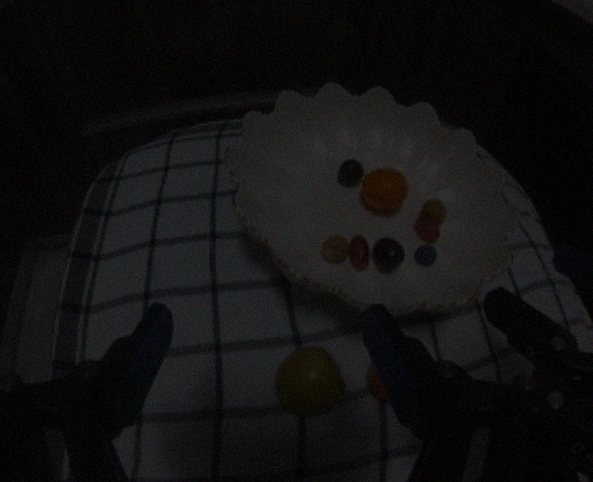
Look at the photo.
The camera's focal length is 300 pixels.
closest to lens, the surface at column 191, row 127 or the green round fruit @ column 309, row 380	The green round fruit @ column 309, row 380.
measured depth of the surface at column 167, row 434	18 cm.
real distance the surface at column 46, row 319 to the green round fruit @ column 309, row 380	88 cm.
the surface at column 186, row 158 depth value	34 cm.
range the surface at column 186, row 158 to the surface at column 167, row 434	30 cm.
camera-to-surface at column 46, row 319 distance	64 cm.
